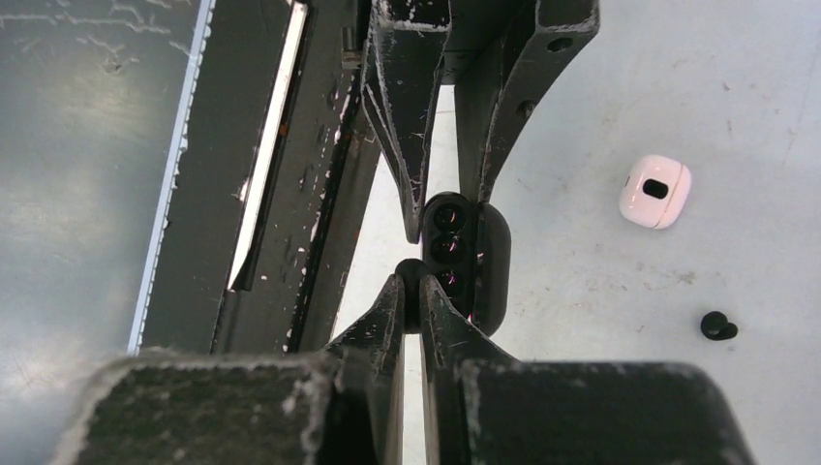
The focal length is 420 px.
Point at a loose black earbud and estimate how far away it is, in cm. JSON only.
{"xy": [716, 325], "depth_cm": 33.0}
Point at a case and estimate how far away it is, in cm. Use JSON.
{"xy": [454, 242], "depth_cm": 18.7}
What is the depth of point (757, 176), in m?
0.327
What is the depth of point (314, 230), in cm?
33.4
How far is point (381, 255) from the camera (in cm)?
33.7
